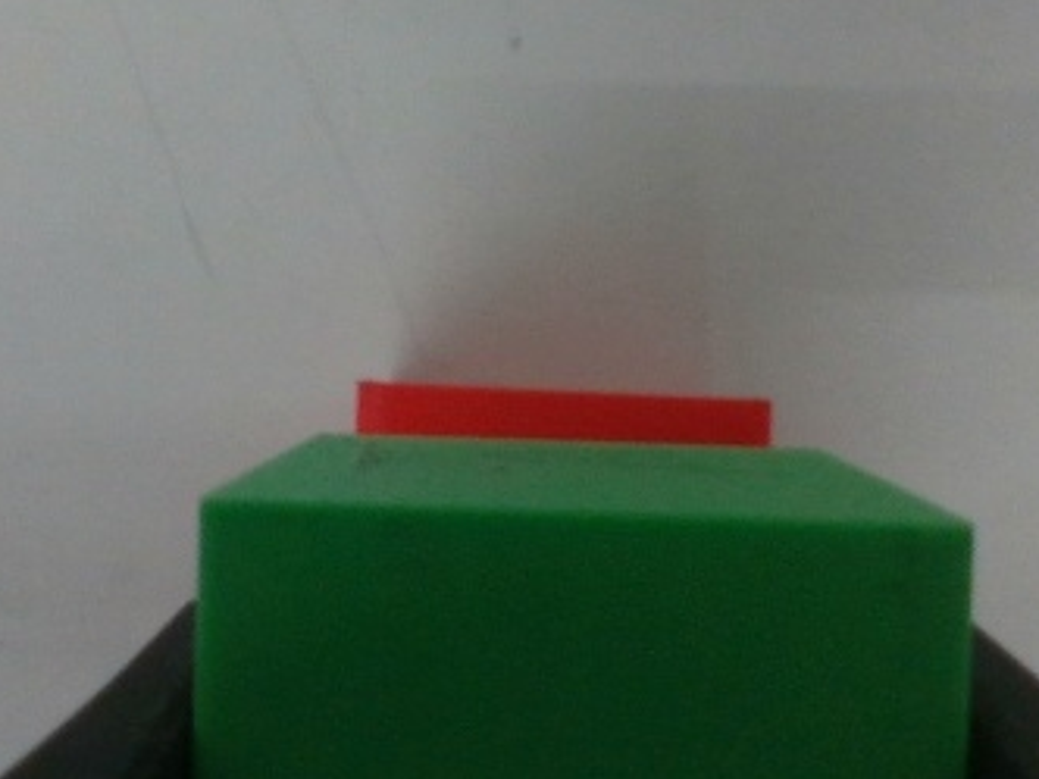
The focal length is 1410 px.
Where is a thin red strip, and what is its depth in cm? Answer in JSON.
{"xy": [564, 414], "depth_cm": 19.7}
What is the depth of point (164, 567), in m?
0.207
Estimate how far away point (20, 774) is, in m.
0.089
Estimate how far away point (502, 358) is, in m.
0.209
